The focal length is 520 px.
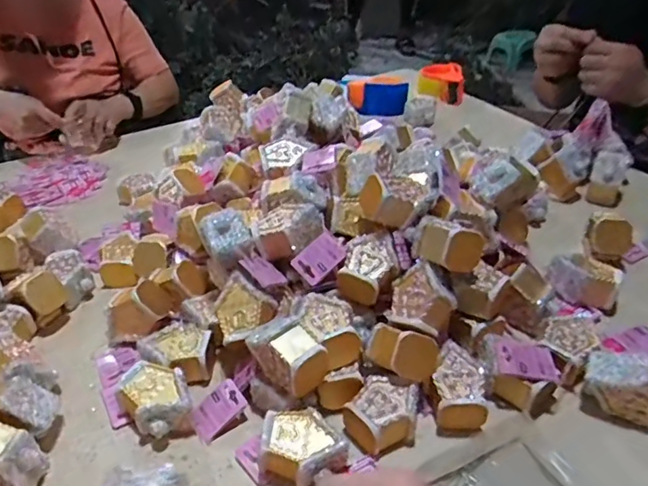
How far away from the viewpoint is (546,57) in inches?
39.05

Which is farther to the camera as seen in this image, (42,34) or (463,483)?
(42,34)

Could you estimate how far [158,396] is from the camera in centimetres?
54.0

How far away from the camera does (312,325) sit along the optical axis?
565mm

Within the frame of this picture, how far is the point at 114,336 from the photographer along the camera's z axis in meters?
0.64

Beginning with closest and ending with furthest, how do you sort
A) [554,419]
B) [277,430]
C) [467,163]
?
[277,430] < [554,419] < [467,163]

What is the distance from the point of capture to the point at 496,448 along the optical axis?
548mm

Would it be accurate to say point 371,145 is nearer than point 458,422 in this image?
No

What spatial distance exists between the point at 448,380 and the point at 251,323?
219mm

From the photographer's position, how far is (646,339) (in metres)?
0.66

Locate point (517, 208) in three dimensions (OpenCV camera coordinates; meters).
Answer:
(0.269, -0.049, 0.742)

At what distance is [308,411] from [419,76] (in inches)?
39.91

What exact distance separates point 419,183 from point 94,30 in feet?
2.99

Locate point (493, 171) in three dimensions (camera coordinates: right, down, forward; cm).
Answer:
(23.1, -9.7, 72.4)

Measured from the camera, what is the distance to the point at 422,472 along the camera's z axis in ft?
1.76

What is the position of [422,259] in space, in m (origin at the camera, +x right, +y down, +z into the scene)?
(0.113, 0.019, 0.604)

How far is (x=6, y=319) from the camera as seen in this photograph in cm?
63.6

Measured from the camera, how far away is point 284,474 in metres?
0.50

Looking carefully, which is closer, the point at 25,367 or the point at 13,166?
the point at 25,367

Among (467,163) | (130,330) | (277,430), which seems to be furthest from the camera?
(467,163)

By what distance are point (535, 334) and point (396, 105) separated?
0.67 meters

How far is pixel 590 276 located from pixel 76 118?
3.097 ft

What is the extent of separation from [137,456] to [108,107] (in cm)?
82.5
